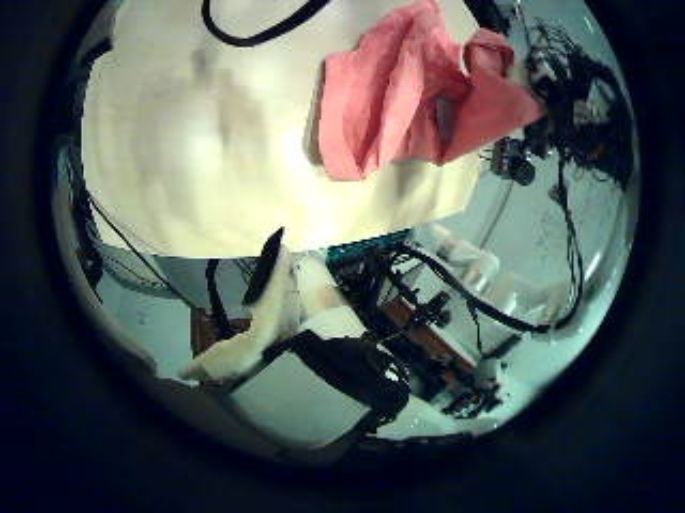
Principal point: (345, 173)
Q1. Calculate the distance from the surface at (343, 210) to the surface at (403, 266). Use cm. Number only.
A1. 120.5

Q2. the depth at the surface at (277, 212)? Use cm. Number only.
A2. 22.7

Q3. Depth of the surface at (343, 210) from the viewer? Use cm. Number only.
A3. 29.0

